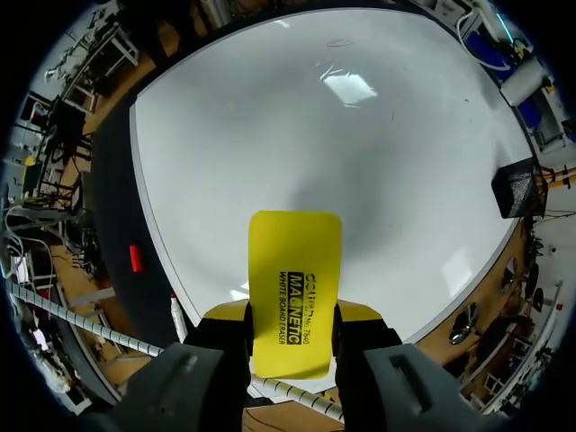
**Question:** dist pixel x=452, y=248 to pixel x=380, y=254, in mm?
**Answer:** 111

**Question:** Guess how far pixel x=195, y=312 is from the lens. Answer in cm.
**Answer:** 19.1

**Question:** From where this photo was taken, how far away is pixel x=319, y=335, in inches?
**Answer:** 3.5

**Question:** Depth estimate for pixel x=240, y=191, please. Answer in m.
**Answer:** 0.195

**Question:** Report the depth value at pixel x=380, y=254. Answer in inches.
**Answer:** 7.2

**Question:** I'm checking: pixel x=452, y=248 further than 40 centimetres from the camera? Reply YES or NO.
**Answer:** NO

